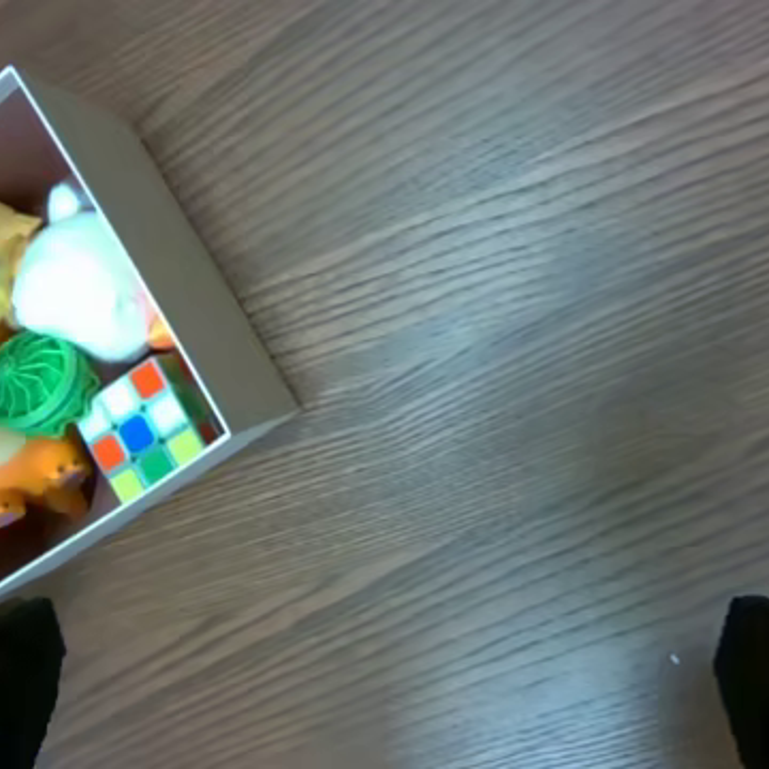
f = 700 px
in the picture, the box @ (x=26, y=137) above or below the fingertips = above
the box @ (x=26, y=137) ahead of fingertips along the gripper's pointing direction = 0.289 meters
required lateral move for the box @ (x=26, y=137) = left
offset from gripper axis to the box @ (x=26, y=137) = 0.177 meters left, 0.039 meters up
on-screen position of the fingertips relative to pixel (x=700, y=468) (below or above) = below
